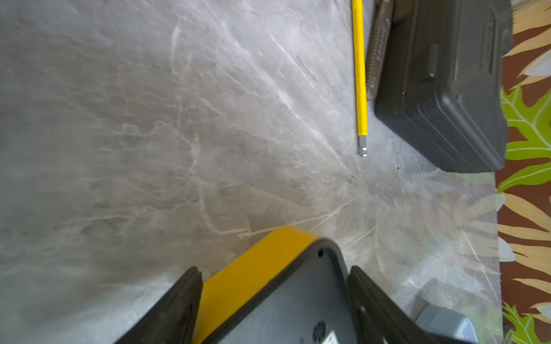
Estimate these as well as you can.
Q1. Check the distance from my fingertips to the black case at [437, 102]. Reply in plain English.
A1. About 185 millimetres from the black case at [437, 102].

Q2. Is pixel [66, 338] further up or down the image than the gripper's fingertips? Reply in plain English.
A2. In the image, pixel [66, 338] appears further down.

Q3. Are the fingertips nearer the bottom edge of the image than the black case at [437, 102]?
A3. Yes.

